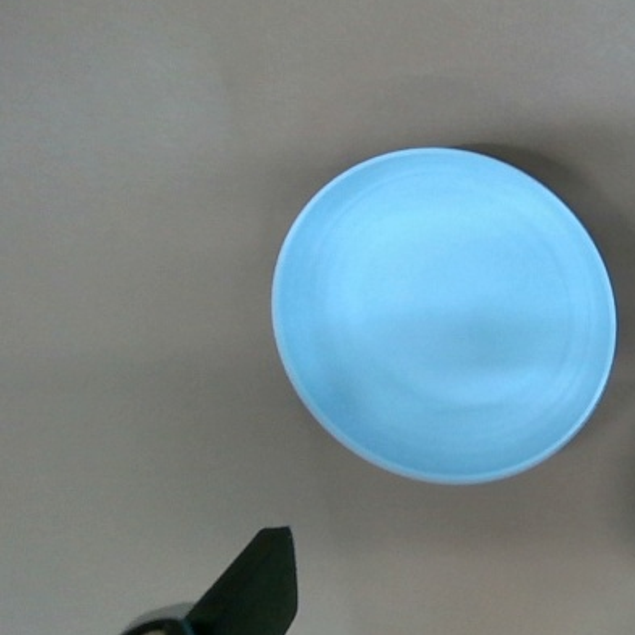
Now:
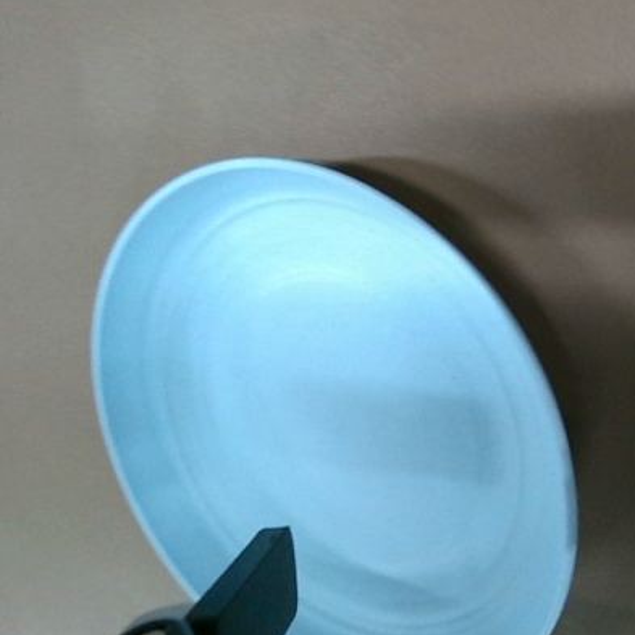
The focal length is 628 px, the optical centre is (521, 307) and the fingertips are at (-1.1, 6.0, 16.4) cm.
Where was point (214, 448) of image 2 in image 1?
[361, 357]
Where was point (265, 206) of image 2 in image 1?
[395, 183]
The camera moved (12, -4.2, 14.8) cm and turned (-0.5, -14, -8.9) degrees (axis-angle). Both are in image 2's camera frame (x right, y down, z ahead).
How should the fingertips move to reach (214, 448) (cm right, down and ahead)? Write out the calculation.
Match in image 1: (361, 357)
Lens distortion: small
Corrected for the turn = (361, 357) rotated by (0.5, 14, 8.9) degrees = (512, 337)
Disparity in x = 512 − 214 = 298 px
Pixels from centre = 512 − 521 = -9 px
Depth = (focal length × move right − pixels from centre × move ahead) ÷ disparity = (628 × 12 − (-9) × 14.8) ÷ 298 = (7536 − (-133.2)) ÷ 298 = 7669.2 ÷ 298 = 25.7 cm
Right of the camera = (x − centre x) × depth ÷ focal length = (214 − 521) × 25.7 ÷ 628 = -12.6 cm
Down from the camera = (y − centre y) × depth ÷ focal length = (448 − 307) × 25.7 ÷ 628 = 5.8 cm
Offset = (right, down, depth) − fingertips = (-12.6, 5.8, 25.7) − (-1.1, 6.0, 16.4) = (-11.5, -0.2, 9.3) cm
Is that point where the fingertips would close? no
